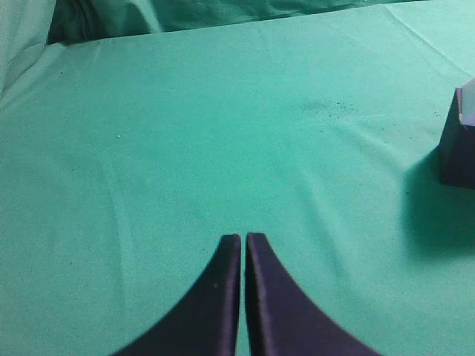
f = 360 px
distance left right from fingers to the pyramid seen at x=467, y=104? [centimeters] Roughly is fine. Right by 18 centimeters.
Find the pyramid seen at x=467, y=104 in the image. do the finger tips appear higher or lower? Lower.
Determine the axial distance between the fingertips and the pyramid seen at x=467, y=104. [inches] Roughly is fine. Approximately 8 inches.
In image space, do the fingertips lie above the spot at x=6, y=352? Yes.
